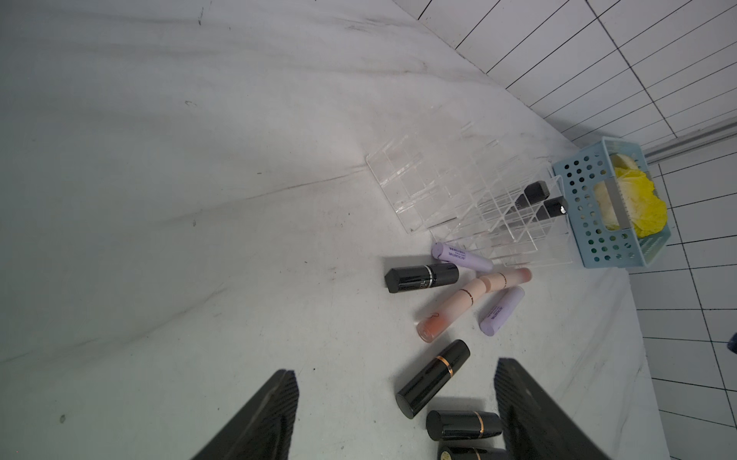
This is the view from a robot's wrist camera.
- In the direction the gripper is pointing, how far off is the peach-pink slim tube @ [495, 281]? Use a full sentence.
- Projected onto the approach axis, the distance from the fingertips to the peach-pink slim tube @ [495, 281] comes to 17.8 centimeters.
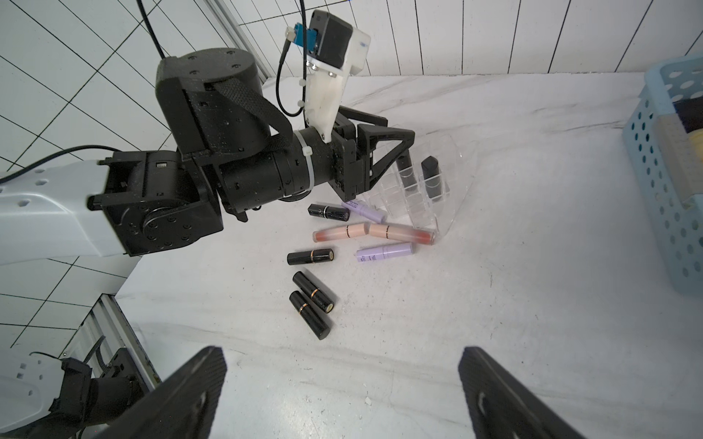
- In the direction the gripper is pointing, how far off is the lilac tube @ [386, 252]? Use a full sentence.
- Projected onto the approach axis, the distance from the fingertips to the lilac tube @ [386, 252] comes to 23.4 centimeters.
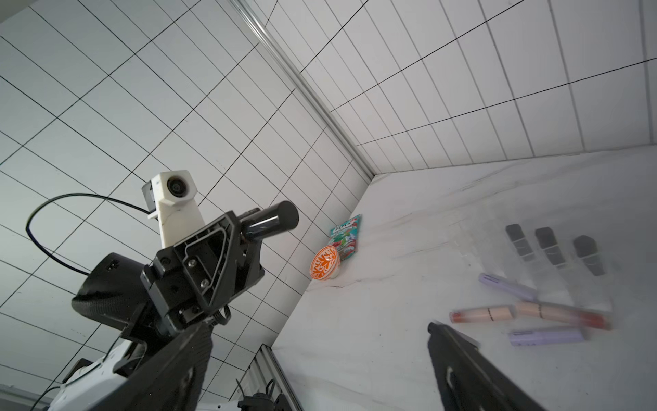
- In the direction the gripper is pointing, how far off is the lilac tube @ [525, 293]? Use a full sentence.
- Projected onto the approach axis, the distance from the fingertips to the lilac tube @ [525, 293] comes to 21.6 centimeters.
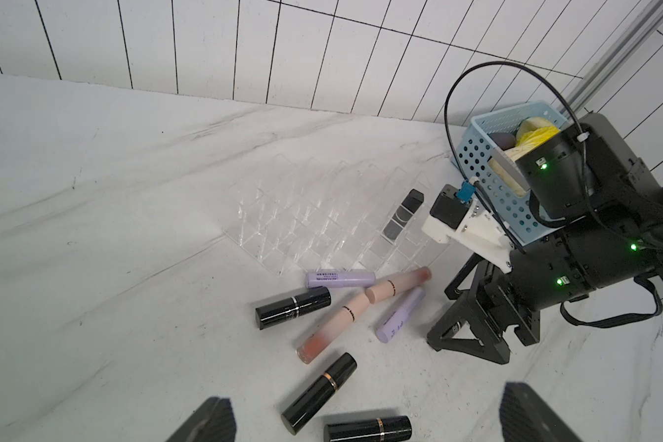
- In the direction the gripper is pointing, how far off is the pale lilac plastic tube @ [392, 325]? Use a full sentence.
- Projected onto the approach axis, the distance from the fingertips to the pale lilac plastic tube @ [392, 325] comes to 21.2 centimeters.
